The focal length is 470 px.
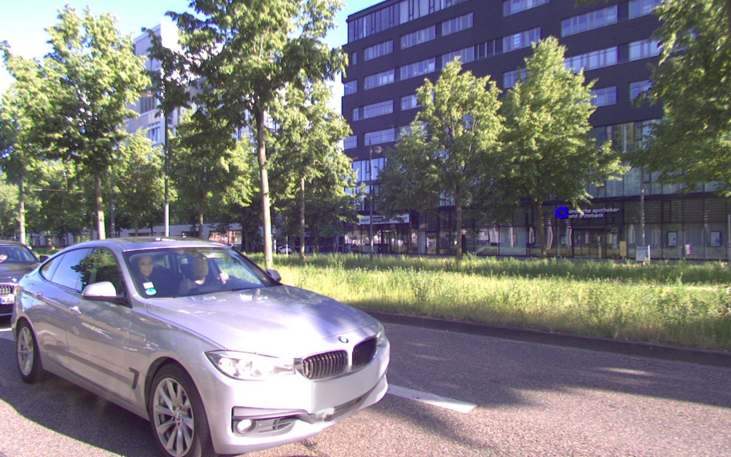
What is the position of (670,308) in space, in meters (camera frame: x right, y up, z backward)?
(3.89, -1.01, -6.29)

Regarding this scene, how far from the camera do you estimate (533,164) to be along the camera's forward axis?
28311mm

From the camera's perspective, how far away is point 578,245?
4210 cm

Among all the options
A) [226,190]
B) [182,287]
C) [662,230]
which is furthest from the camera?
[662,230]

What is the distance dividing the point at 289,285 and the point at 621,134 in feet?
155

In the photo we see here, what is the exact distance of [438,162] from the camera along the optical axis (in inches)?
850

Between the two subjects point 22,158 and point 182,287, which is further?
point 22,158

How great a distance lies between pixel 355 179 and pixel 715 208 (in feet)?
89.9

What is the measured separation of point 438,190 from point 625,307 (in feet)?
51.1

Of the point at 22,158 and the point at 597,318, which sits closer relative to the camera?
the point at 597,318

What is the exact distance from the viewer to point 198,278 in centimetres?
485

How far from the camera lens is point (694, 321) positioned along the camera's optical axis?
624 cm

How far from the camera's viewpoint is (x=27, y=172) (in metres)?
23.4

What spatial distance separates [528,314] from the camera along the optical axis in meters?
7.40

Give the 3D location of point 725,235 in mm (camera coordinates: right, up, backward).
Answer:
(26076, -522, -35913)

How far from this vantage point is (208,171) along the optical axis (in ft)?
108

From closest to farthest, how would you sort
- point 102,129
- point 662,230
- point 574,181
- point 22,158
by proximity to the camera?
point 102,129
point 22,158
point 574,181
point 662,230

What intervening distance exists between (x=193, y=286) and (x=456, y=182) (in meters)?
17.8

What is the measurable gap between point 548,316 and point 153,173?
37.5 metres

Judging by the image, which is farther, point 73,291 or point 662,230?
point 662,230

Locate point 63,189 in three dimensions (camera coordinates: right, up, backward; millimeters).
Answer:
(-29955, 3788, -45023)

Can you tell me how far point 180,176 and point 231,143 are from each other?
67.3 feet

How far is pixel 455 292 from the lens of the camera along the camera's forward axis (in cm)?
821
